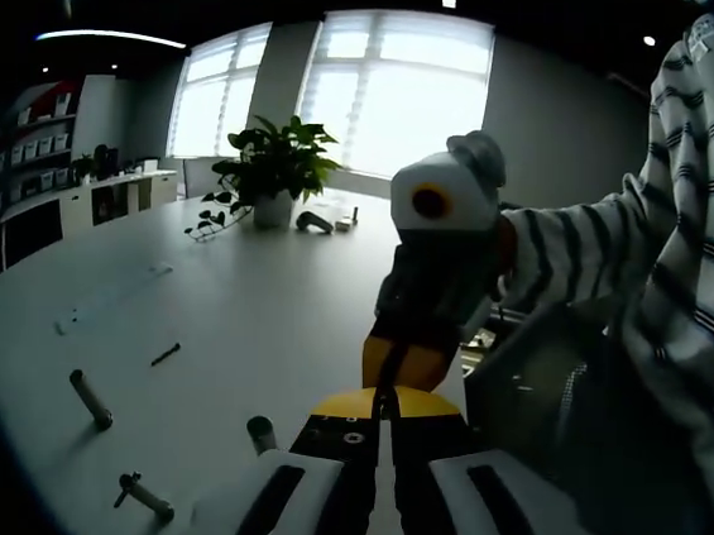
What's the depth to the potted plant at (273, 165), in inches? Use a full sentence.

Seen from the camera, the potted plant at (273, 165) lies at a depth of 28.5 in.

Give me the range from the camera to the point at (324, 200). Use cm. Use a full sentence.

Looking through the camera, the point at (324, 200) is about 139.5 cm away.

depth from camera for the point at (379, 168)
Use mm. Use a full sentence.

In camera coordinates, the point at (379, 168) has a depth of 2373 mm.

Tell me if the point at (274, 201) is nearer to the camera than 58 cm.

No.

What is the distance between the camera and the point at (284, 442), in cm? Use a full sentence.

From where the picture was taken, the point at (284, 442) is about 20.8 cm away.

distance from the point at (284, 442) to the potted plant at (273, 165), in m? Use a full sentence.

As the crow flies, the point at (284, 442) to the potted plant at (273, 165) is 0.716 m.

